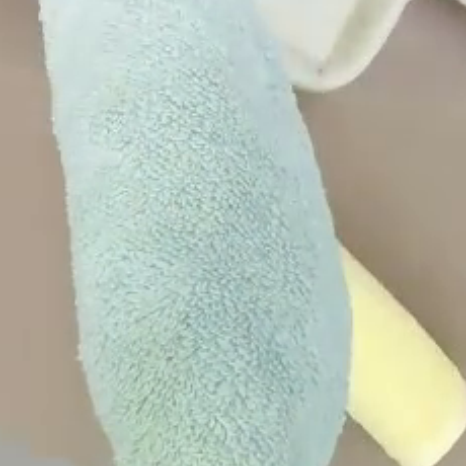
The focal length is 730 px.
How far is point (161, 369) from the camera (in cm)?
12.7
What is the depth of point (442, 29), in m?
0.450
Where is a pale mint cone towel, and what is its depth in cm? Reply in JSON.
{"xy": [203, 349], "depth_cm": 12.7}
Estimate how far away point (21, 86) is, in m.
0.521
